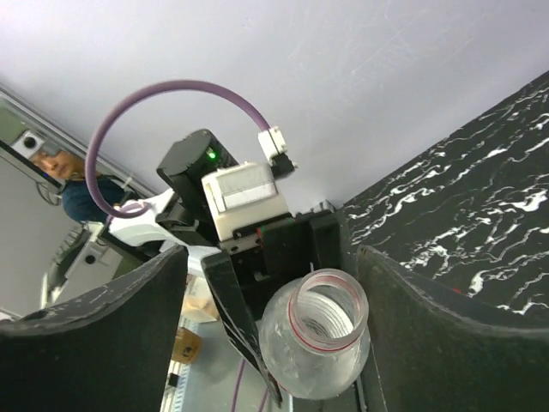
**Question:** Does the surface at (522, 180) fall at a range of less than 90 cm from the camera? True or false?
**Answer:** true

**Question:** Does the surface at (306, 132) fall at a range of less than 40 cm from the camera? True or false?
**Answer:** false

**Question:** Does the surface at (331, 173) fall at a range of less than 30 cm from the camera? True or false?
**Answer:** false

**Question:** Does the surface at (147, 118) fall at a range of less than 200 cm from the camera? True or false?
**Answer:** true

